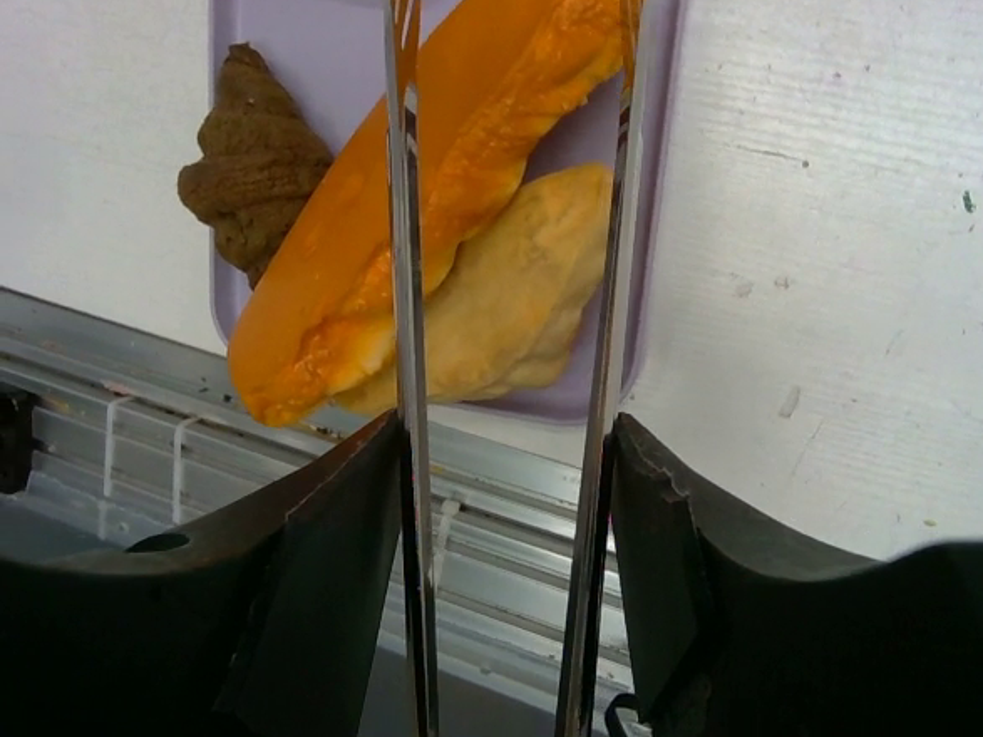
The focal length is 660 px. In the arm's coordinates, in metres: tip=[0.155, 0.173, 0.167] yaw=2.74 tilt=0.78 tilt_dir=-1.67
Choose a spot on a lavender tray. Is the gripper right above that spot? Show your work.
Lavender tray: pixel (313, 20)
Going straight down, the gripper lands at: (620, 346)
Error right in the picture ≈ -0.147 m
Error up in the picture ≈ 0.148 m
Picture right, in the arm's axes = (cos(yaw), sin(yaw)) = (cos(2.74), sin(2.74)) = (-0.920, 0.391)
Picture up, in the arm's axes = (-sin(yaw), cos(yaw)) = (-0.391, -0.920)
Move = error right · picture right + error up · picture up = -0.147 · (-0.920, 0.391) + 0.148 · (-0.391, -0.920) = (0.077, -0.194) m
Target = tip + move = (0.155, 0.173) + (0.077, -0.194) = (0.232, -0.021) m
Length of the move = √(0.077² + (-0.194)²) = 0.209 m
Lined up (within 0.02 m)? 0.209 ≥ 0.02, so no
